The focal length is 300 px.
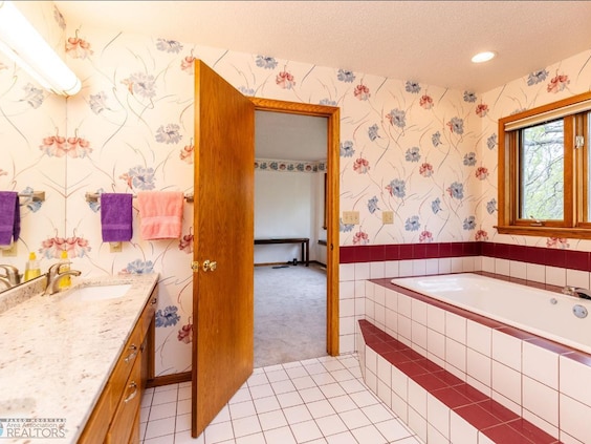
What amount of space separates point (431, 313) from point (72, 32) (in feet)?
8.67

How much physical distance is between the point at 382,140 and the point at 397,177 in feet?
1.08

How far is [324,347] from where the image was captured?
2445 millimetres

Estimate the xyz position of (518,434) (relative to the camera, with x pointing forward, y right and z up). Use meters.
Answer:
(1.18, 0.89, -0.84)

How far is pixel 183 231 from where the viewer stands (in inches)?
77.5

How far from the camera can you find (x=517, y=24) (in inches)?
65.5

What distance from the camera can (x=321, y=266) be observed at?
236 inches

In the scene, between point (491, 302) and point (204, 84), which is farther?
point (491, 302)

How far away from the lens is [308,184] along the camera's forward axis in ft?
20.7

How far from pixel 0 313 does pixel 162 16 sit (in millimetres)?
1589

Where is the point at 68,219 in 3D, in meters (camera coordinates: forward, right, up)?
(1.78, -1.31, 0.01)

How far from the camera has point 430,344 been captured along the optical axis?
1777 mm

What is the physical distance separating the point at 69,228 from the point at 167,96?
3.20ft

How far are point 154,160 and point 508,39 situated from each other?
2.29 metres

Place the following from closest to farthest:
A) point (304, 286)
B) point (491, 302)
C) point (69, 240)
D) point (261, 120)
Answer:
1. point (69, 240)
2. point (491, 302)
3. point (261, 120)
4. point (304, 286)

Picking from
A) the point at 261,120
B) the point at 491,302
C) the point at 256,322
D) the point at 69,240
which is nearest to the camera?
the point at 69,240

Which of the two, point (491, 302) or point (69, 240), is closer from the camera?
point (69, 240)

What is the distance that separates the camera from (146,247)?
190 cm

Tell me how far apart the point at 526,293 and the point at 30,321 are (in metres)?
2.72

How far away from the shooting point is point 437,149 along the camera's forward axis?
257cm

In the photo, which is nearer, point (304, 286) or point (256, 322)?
point (256, 322)

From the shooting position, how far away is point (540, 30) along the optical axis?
1.72 metres

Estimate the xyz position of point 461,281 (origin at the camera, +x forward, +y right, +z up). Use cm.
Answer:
(238, 133, -48)
